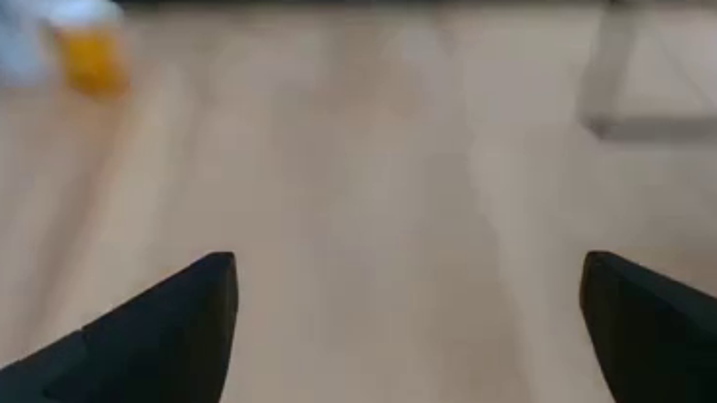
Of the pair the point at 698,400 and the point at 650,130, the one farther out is the point at 650,130.
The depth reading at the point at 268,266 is 341 mm.
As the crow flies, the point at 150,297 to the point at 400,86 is 399 mm.
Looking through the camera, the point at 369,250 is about 350 mm away.
